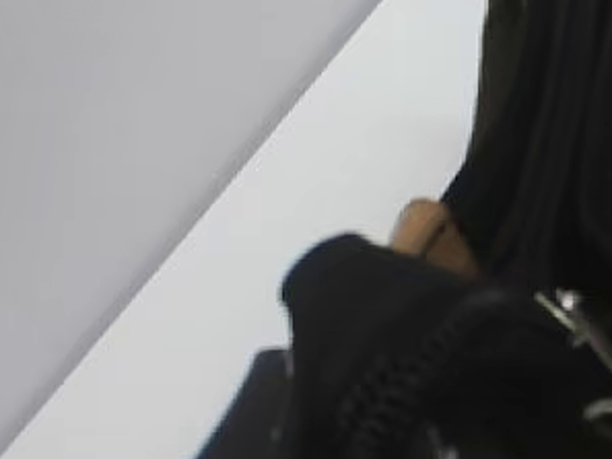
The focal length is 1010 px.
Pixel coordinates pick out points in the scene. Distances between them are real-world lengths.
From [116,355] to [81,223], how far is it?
0.071 meters

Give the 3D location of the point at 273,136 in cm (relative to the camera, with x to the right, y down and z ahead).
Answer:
(-1.7, -4.7, 51.3)

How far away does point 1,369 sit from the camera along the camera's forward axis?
515 millimetres

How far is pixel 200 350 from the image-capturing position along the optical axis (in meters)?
0.461

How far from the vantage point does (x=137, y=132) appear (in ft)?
1.672

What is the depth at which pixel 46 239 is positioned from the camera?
50.6 centimetres

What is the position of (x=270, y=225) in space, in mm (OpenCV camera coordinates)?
(-17, -2, 480)

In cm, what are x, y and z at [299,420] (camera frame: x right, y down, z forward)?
(-0.1, 1.9, 10.2)

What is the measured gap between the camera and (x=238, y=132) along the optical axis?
54.3 centimetres

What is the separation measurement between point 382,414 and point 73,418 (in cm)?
40.4

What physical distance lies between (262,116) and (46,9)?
5.41 inches

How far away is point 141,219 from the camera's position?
0.527m

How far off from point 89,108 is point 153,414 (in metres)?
0.149

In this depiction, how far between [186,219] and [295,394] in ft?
1.427

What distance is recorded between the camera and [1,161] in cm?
47.2

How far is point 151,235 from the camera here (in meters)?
0.531

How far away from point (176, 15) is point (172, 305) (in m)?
0.143

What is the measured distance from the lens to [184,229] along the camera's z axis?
0.537 metres
